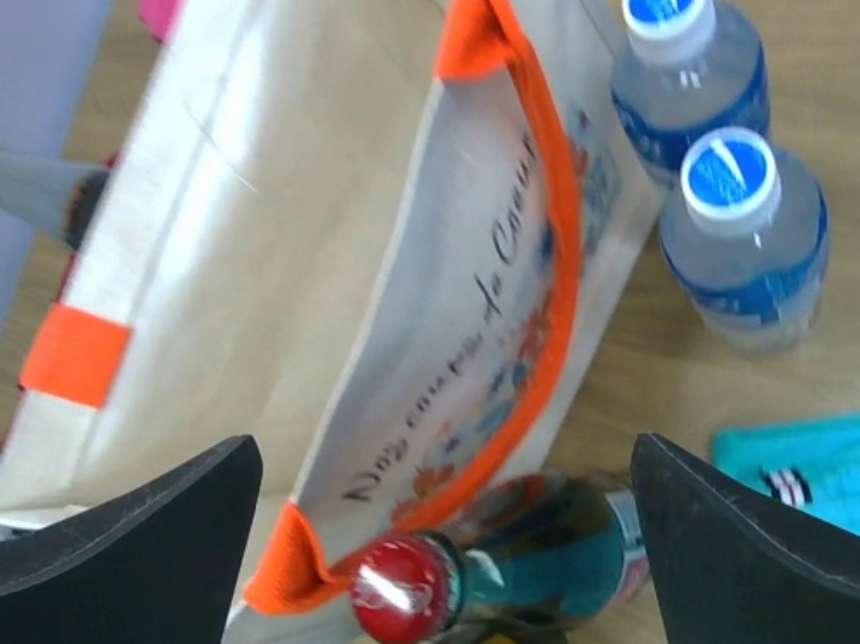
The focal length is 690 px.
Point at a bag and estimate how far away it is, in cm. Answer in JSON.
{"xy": [350, 263], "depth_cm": 40.8}
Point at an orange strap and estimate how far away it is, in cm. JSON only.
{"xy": [486, 40], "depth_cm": 21.8}
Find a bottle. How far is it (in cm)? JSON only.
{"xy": [692, 68], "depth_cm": 25.7}
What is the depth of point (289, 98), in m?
0.324
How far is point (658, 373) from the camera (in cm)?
42.7
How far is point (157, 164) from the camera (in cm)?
30.0
